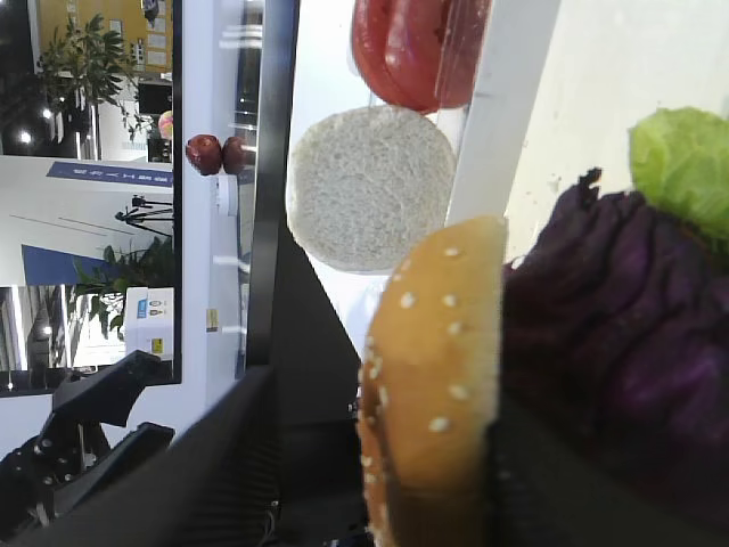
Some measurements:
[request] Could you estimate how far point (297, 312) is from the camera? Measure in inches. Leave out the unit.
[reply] 33.4
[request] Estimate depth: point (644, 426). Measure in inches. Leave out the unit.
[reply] 4.4
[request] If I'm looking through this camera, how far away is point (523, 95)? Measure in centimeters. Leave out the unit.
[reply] 22.6
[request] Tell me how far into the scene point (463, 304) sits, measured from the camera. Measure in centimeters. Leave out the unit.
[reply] 9.0
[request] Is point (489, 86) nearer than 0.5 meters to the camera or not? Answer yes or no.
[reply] Yes.
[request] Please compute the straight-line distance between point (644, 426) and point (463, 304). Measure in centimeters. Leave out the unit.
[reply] 5.1
